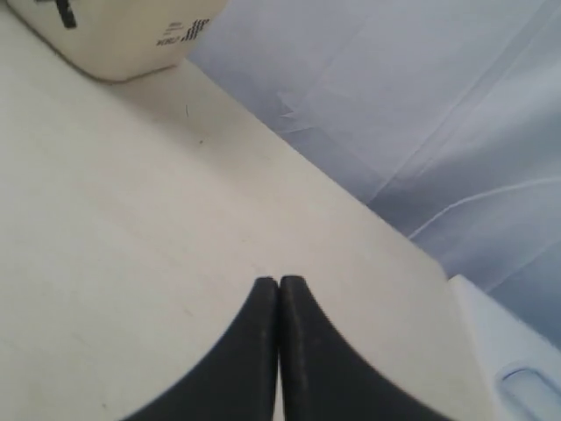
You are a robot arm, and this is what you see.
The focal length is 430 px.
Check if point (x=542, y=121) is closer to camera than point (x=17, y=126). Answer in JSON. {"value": false}
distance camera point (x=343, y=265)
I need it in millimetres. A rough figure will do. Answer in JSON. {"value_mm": 521}
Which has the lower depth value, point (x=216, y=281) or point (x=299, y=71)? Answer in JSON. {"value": "point (x=216, y=281)"}
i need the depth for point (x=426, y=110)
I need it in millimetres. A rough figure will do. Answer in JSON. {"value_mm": 721}
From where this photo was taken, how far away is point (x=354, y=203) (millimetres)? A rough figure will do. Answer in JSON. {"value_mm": 672}
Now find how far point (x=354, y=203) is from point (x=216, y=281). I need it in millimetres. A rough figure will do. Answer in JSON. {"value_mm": 353}
